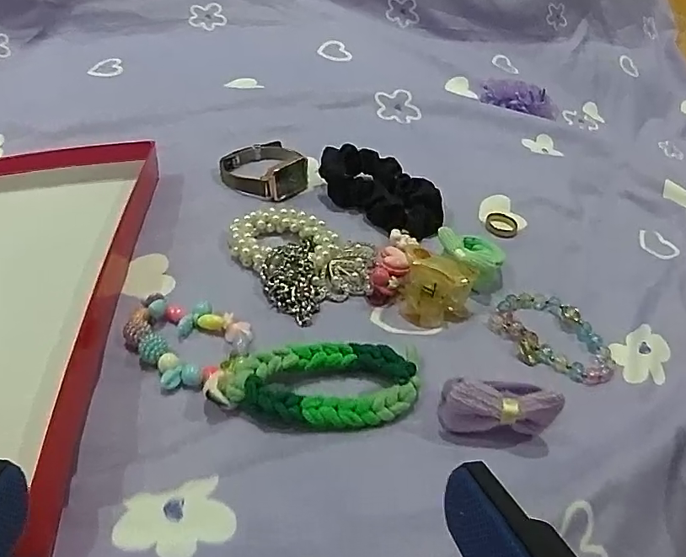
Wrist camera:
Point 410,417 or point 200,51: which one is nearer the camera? point 410,417
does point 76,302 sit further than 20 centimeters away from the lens yes
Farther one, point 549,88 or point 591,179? point 549,88
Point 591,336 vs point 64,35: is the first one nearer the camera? yes
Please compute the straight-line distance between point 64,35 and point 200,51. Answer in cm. roughly 15.7 centimeters
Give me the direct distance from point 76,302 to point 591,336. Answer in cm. roughly 27.7 centimeters
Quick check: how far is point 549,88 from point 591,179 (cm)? roughly 27.3 centimeters
